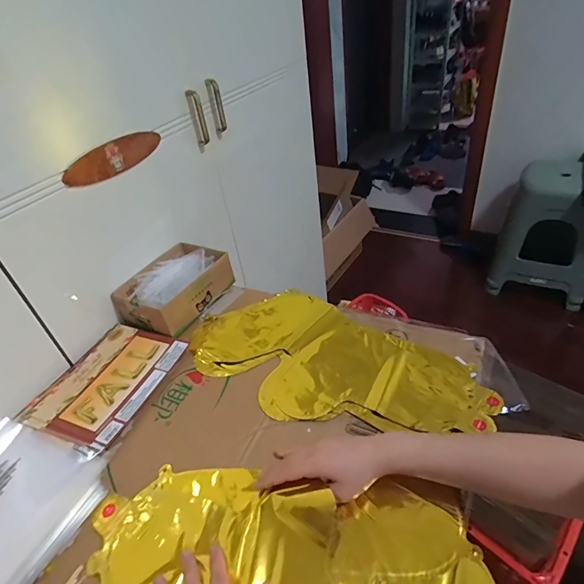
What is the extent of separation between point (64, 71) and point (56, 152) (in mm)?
132

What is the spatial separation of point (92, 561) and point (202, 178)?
0.733 m

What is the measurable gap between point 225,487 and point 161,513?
2.98 inches

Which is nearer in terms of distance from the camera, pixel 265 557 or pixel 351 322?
pixel 265 557

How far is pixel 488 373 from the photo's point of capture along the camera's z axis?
561 millimetres

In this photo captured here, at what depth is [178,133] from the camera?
84.1 centimetres

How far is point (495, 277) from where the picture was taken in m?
2.034

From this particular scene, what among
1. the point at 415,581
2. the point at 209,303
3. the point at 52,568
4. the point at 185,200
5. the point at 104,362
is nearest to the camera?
the point at 415,581

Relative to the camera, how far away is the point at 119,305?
0.701m

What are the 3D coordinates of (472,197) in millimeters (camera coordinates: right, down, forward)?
(1225, -639, 2649)

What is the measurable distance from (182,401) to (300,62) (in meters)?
0.946

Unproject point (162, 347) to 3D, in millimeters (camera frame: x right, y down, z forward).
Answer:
(-217, 92, 657)

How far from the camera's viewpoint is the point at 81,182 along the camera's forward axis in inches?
23.55

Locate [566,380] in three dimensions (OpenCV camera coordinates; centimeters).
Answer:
(136.0, 43.8, 194.7)

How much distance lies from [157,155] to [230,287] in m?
0.365

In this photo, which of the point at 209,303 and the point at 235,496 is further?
the point at 209,303

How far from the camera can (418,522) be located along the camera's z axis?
1.379 feet

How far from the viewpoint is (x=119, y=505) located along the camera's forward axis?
0.468 m

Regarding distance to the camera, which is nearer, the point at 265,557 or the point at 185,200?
the point at 265,557

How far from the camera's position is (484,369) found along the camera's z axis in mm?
566

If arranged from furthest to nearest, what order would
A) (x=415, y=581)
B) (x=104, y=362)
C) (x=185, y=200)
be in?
(x=185, y=200) → (x=104, y=362) → (x=415, y=581)

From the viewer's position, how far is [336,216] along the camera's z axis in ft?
6.361

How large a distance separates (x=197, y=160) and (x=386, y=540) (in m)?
0.788
